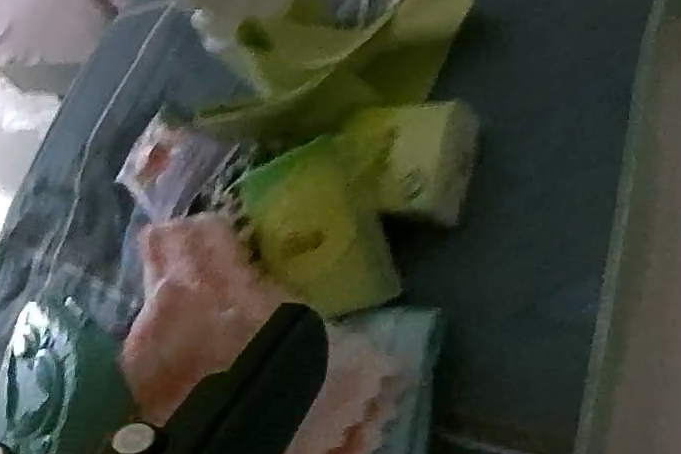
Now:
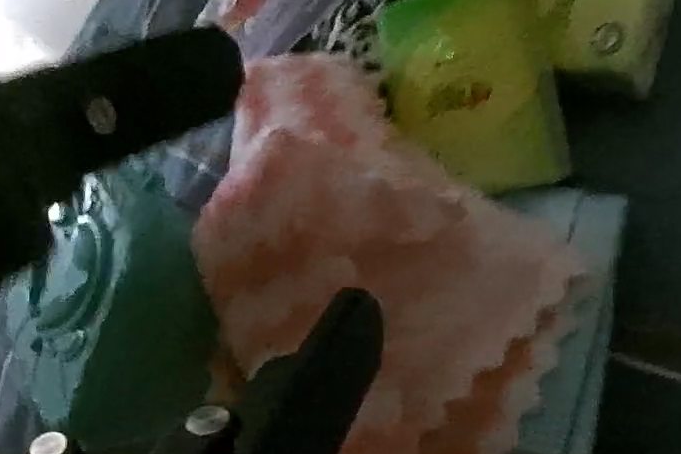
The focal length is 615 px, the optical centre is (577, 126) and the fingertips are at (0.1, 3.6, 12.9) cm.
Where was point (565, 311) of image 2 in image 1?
[387, 403]
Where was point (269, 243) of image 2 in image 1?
[171, 364]
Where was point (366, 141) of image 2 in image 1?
[235, 284]
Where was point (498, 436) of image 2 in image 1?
out of view
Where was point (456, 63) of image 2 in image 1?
[298, 216]
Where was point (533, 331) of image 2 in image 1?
[363, 419]
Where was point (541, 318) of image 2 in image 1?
[369, 409]
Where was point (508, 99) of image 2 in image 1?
[337, 243]
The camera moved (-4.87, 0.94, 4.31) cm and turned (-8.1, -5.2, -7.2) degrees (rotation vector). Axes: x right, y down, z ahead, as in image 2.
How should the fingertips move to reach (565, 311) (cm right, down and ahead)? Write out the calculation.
In image 1: (387, 403)
Lens distortion: too large to triangulate
Depth ~ 14.1 cm
Right of the camera ~ -0.3 cm
Down from the camera ~ 4.4 cm
From the fingertips = (right, down, depth) - fingertips = (-0.3, 4.4, 14.1) - (0.1, 3.6, 12.9) = (-0.4, 0.8, 1.2) cm
Between the fingers? maybe
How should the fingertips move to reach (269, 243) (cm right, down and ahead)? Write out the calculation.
In image 1: (171, 364)
Lens distortion: too large to triangulate
Depth ~ 12.8 cm
Right of the camera ~ -7.1 cm
Down from the camera ~ 2.7 cm
From the fingertips = (right, down, depth) - fingertips = (-7.1, 2.7, 12.8) - (0.1, 3.6, 12.9) = (-7.2, -0.9, -0.1) cm
Between the fingers? no
